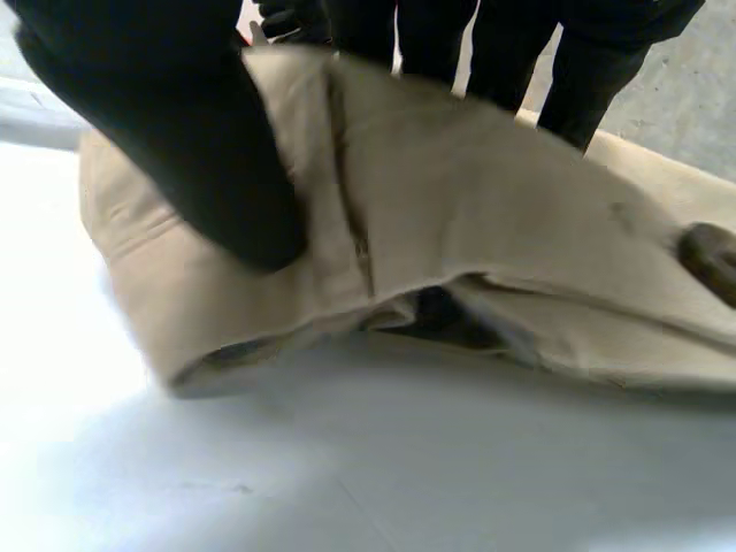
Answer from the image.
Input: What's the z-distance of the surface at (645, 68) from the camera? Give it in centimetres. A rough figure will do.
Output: ~52 cm.
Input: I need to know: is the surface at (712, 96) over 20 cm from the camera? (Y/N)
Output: Y.
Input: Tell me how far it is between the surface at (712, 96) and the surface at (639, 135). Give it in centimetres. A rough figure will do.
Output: ~7 cm.
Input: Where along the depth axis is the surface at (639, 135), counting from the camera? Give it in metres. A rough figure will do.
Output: ~0.53 m.
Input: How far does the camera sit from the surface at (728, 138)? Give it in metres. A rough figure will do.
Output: ~0.47 m.
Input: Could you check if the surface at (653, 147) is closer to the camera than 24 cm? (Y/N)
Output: N.
